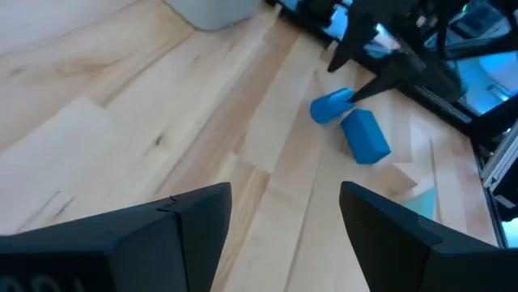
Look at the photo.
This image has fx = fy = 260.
Are you pointing at the blue block at (360,126) closely enough that the miss is under 4 centimetres? (yes/no)
Answer:
No.
What's the approach distance from the fingertips to the blue block at (360,126)? A rough figure will do. Spell it out.
Answer:
Twenty-one centimetres.
